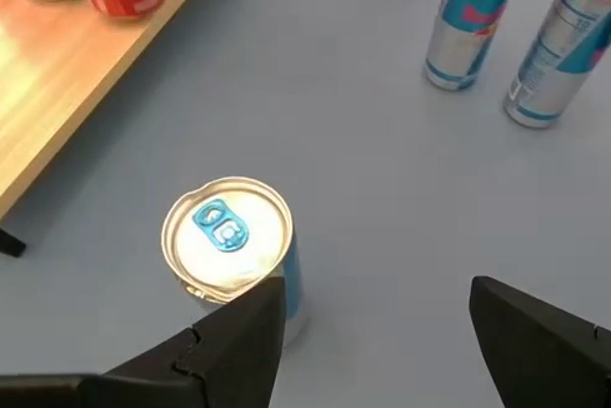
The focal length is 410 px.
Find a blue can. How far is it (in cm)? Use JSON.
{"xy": [469, 14], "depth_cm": 31.3}
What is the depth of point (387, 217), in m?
0.32
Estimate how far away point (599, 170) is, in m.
0.35
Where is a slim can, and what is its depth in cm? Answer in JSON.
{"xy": [585, 19], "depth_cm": 27.9}
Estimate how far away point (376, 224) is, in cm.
31.2
